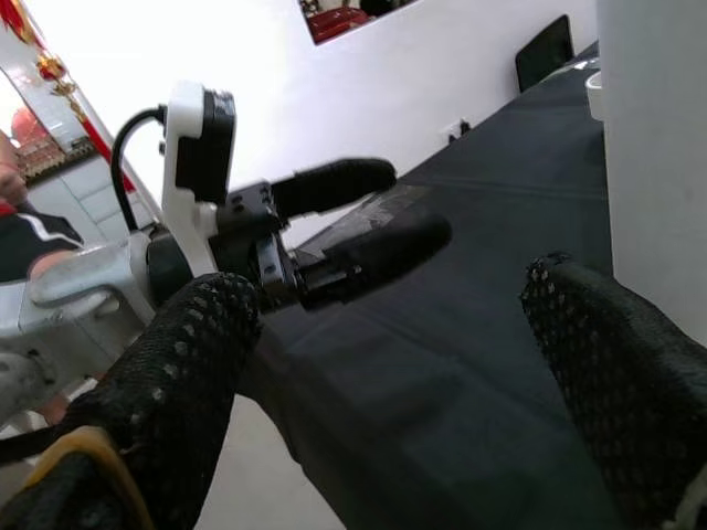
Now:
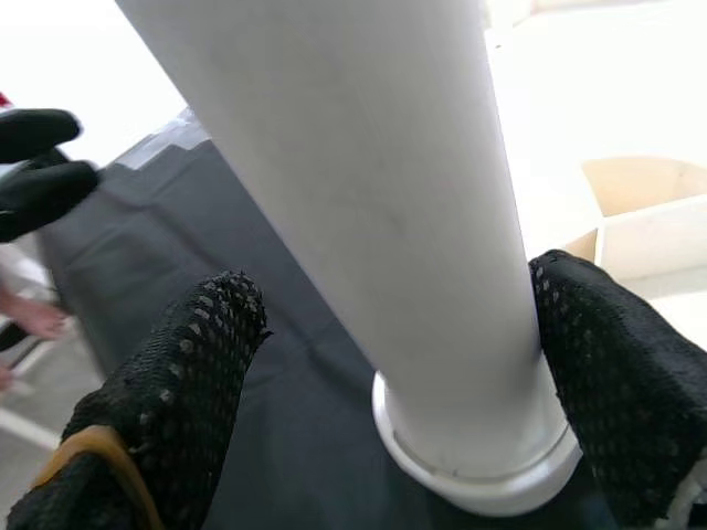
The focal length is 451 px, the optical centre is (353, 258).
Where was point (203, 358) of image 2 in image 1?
on the gripper
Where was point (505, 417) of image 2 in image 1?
out of view
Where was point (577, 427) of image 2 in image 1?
on the gripper
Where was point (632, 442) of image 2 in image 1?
on the gripper
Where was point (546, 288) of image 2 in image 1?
on the gripper
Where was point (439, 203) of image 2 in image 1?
out of view
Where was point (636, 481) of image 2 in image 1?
on the gripper
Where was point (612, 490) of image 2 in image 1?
on the gripper
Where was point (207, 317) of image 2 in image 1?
on the gripper
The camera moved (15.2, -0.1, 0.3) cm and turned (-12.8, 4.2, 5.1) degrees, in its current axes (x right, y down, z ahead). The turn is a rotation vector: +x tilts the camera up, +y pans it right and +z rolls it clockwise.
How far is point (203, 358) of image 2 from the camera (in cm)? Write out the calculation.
Match in image 1: it moves with the camera, so can't triangulate
Estimated depth ≈ 7.1 cm
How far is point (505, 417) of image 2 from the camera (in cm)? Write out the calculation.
Match in image 1: out of view, so can't triangulate
Estimated depth ≈ 9.7 cm
